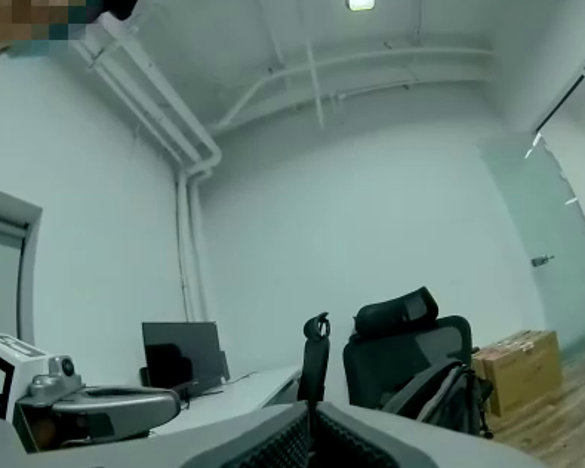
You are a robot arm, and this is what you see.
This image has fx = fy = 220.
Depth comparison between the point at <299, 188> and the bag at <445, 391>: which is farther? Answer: The point at <299, 188>
